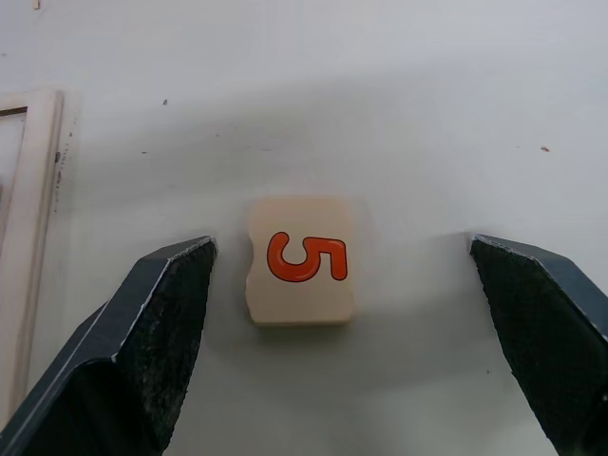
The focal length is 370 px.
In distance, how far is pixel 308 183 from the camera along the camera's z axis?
0.367 feet

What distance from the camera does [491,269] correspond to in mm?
93

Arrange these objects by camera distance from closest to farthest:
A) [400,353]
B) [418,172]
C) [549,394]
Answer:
[549,394], [400,353], [418,172]

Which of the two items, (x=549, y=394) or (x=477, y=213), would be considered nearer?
(x=549, y=394)

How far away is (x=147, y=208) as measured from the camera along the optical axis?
110 mm

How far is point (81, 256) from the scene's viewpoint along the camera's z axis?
104 mm

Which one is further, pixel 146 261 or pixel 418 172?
pixel 418 172

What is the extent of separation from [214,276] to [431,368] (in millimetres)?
59

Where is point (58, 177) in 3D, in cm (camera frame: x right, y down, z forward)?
(-7.7, -1.5, 11.5)

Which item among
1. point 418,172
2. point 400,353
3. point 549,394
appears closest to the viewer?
point 549,394

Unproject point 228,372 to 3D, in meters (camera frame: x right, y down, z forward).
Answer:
(-0.018, 0.035, 0.087)

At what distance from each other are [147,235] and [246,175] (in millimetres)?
34

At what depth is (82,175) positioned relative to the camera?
0.12 meters

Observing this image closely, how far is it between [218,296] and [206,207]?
2.8 centimetres

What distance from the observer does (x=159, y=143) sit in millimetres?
122

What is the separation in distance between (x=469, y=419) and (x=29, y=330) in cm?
10.8

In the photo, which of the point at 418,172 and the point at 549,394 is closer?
the point at 549,394

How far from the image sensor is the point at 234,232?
0.344ft

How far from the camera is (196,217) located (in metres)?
0.11

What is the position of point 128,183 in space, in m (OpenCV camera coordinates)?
(-0.054, -0.013, 0.115)

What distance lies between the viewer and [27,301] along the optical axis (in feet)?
0.31

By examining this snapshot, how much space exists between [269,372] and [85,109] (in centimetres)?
11.0

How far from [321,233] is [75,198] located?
0.07 meters
